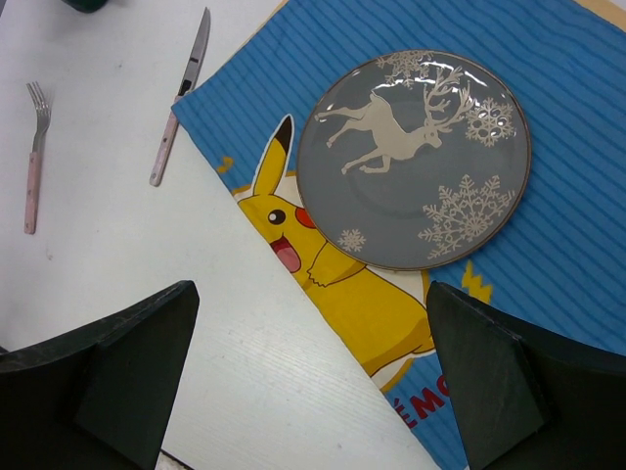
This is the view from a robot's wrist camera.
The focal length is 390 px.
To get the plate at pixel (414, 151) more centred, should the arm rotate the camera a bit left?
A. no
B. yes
A.
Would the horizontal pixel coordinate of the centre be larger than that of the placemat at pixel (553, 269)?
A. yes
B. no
B.
